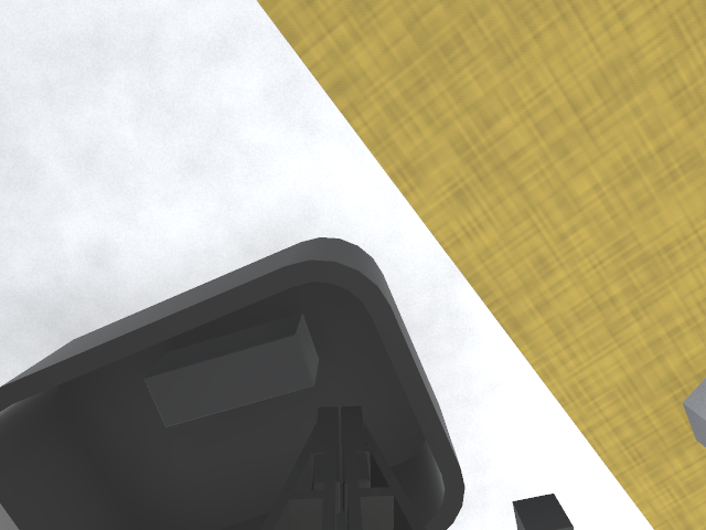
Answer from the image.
What distance separates the point at column 573, row 120 from the camera? -> 187 mm
Which of the point at column 99, row 88 or the tray at column 236, row 456 is the shorter distance from the camera? -> the point at column 99, row 88
What's the depth of the point at column 434, row 295 in this frame? -> 204 mm
What's the straight distance from the tray at column 236, row 456 over to the point at column 434, row 295? -> 124 mm
How far from the camera would you say the point at column 207, row 133 is? -> 188 mm
How far back from the lens is the point at column 472, row 276? -> 203 mm
distance from the point at column 99, row 88 to the point at column 276, row 203? -> 84 mm
